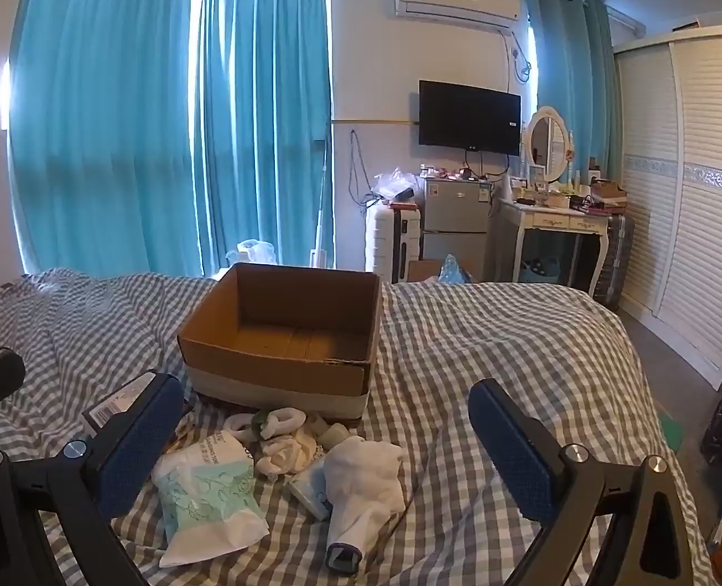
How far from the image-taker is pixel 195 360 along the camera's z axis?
34.8cm

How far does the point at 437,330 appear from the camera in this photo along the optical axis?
1.855ft

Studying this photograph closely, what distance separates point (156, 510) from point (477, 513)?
0.974 feet

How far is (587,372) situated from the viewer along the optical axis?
33.4 centimetres

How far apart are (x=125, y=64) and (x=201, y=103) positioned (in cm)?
85.0

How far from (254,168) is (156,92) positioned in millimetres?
890

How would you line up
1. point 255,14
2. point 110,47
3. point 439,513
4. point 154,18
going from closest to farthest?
point 439,513
point 110,47
point 154,18
point 255,14

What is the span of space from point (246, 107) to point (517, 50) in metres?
1.962

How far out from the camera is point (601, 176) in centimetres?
201.8

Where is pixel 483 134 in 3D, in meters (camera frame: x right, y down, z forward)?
(0.824, -1.020, 1.958)

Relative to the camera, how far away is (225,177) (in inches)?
84.71

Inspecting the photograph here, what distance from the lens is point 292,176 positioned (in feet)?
7.212

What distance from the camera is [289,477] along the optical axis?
1.012 feet

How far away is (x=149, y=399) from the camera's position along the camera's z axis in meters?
0.081

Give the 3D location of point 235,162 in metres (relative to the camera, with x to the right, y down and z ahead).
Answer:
(-0.851, -0.899, 2.120)

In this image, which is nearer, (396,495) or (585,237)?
(396,495)

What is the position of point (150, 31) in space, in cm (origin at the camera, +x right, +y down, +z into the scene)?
(-108.6, -140.3, 115.0)

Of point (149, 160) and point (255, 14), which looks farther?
point (255, 14)

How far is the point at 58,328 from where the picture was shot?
17.54 inches

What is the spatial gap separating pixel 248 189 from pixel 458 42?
70.82 inches

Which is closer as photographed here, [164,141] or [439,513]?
[439,513]

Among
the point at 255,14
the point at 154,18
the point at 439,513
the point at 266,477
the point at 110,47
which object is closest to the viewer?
the point at 439,513

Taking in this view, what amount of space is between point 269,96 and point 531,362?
88.70 inches
